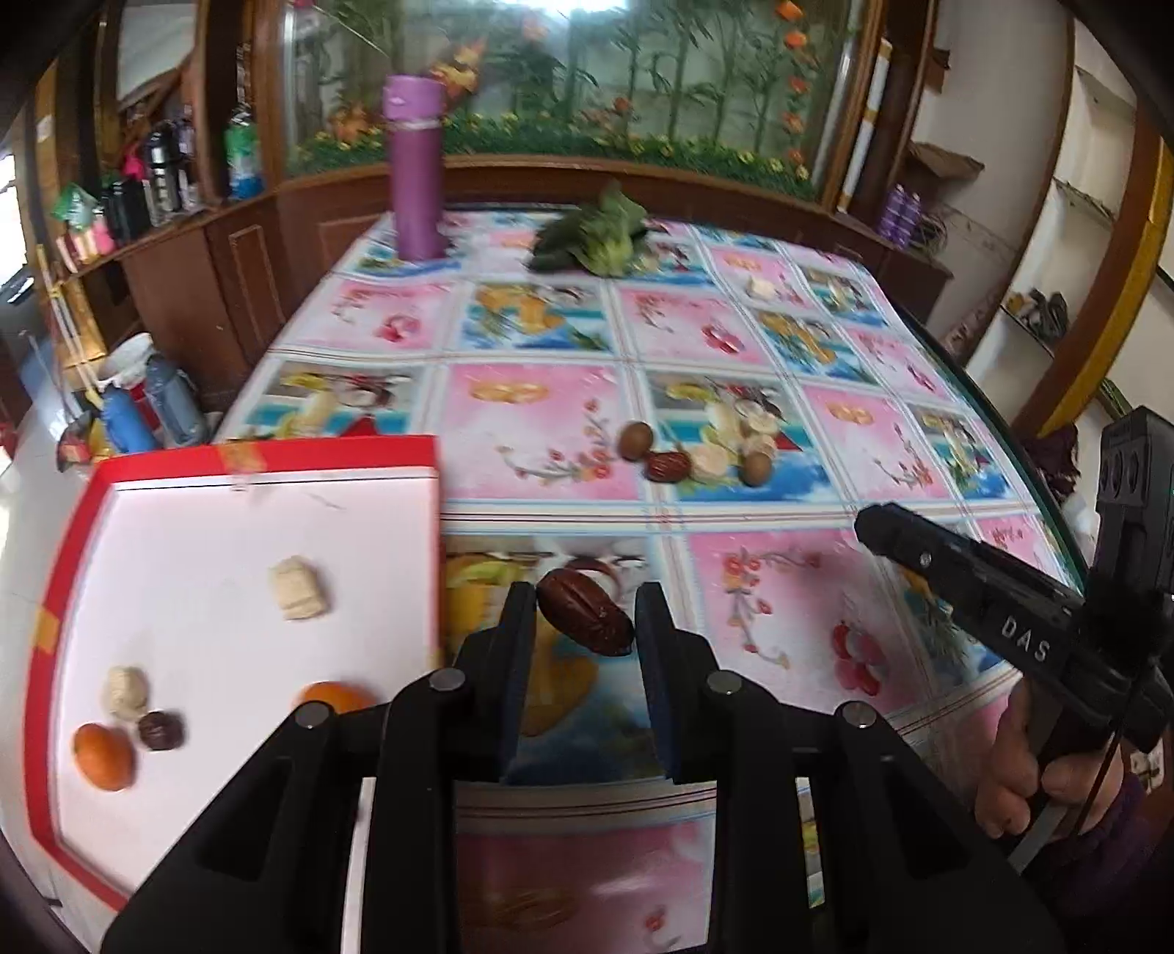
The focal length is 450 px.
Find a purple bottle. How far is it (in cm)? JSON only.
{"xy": [415, 167], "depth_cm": 36.4}
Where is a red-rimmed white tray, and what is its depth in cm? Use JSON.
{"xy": [221, 529], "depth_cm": 19.0}
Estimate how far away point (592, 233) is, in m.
0.399
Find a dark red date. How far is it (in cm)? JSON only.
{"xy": [585, 613], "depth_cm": 12.1}
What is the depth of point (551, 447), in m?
0.277
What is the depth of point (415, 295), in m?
0.391
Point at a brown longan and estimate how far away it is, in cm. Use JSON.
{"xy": [635, 441], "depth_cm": 26.3}
